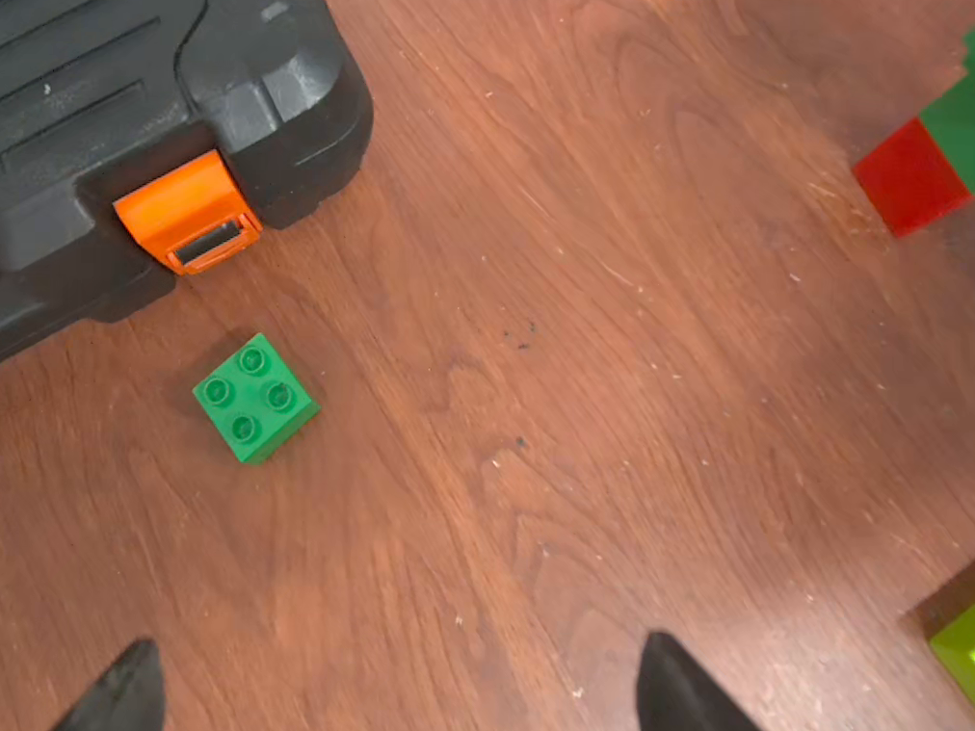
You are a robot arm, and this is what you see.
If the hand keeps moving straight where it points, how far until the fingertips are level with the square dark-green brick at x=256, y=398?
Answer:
132 mm
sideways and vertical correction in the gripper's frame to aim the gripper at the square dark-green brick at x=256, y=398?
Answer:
left by 55 mm; down by 52 mm
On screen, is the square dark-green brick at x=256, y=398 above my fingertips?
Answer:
yes
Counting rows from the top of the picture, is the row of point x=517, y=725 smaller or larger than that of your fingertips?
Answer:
larger
